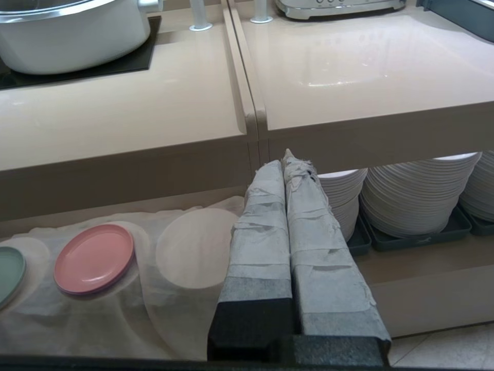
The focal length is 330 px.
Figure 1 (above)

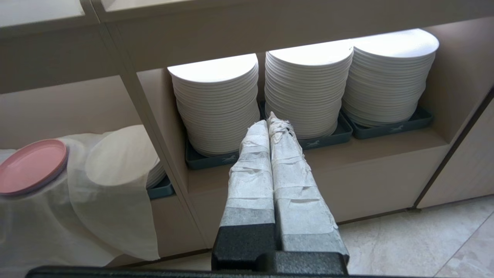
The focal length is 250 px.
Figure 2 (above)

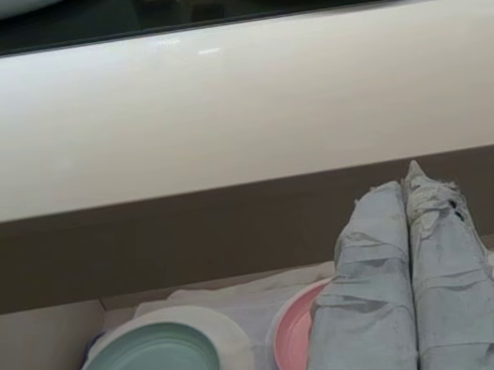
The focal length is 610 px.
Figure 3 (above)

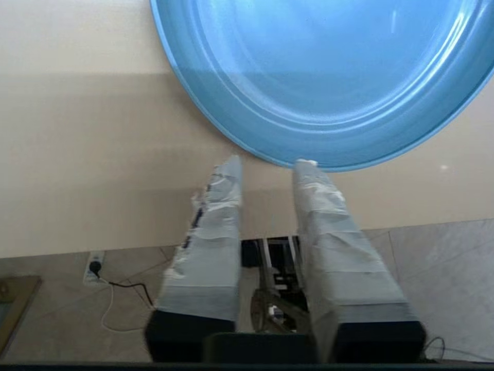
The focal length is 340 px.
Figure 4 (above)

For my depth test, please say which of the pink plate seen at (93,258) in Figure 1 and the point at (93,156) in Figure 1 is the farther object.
pink plate seen at (93,258) in Figure 1

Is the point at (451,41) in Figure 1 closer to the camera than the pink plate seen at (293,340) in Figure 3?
Yes

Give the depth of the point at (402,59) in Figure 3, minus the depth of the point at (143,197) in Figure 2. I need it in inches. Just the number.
-6.3

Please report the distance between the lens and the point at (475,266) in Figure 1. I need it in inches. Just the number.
32.2

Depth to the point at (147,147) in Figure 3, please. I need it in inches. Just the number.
19.1

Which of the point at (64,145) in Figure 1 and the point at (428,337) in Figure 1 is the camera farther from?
point at (428,337) in Figure 1

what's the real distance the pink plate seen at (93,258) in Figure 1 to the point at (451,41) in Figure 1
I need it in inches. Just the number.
36.5

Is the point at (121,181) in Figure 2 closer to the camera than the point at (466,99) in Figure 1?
No

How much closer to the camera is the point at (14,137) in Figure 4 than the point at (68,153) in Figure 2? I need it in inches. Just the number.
21.6

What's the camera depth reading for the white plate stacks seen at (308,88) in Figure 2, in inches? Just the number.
25.9

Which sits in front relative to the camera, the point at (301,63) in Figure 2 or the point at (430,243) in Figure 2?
point at (301,63) in Figure 2

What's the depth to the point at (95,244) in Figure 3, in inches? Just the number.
18.1

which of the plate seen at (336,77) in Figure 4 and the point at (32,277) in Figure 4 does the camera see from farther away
point at (32,277) in Figure 4

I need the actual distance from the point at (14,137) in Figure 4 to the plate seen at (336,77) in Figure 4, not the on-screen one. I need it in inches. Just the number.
7.4

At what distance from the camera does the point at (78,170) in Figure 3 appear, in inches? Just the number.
18.7

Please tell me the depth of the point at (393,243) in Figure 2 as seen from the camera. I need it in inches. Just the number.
37.5

